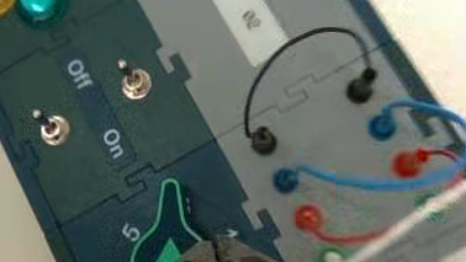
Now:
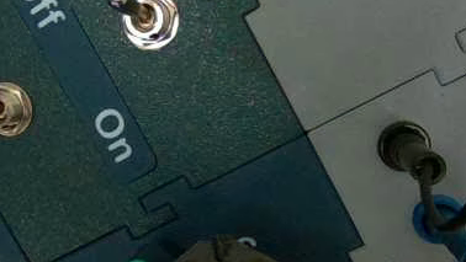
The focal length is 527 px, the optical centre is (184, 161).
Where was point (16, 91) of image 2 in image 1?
[62, 120]
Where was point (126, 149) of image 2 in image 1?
[119, 150]
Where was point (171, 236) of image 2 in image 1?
[143, 201]
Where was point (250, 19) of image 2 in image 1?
[186, 83]
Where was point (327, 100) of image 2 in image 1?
[225, 122]
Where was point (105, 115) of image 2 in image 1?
[109, 132]
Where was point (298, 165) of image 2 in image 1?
[211, 155]
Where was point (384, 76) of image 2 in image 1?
[252, 109]
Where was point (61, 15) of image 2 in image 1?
[90, 82]
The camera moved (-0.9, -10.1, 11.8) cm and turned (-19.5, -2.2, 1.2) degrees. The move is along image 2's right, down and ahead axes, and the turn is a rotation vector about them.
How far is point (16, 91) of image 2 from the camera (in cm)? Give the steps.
In image 1: (62, 120)
Lens distortion: small
With the camera's turn undone = (62, 120) rotated by (19.5, 2.2, -1.2) degrees = (71, -69)
Shift in y = -69 - 91 = -160 px
Pixels from centre = -69 - 161 = -230 px
Depth = (focal length * move down - pixels from centre * move ahead) / shift = (527 * (-10.1) - (-230) * 11.8) / (-160) = (-5322.7 - (-2714)) / (-160) = -2608.7 / (-160) = 16.3 cm
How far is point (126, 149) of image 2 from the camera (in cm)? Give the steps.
In image 1: (119, 150)
Lens distortion: small
With the camera's turn undone = (119, 150) rotated by (19.5, 2.2, -1.2) degrees = (134, -36)
Shift in y = -36 - 149 = -185 px
Pixels from centre = -36 - 161 = -197 px
Depth = (focal length * move down - pixels from centre * move ahead) / shift = (527 * (-10.1) - (-197) * 11.8) / (-185) = (-5322.7 - (-2324.6)) / (-185) = -2998.1 / (-185) = 16.2 cm
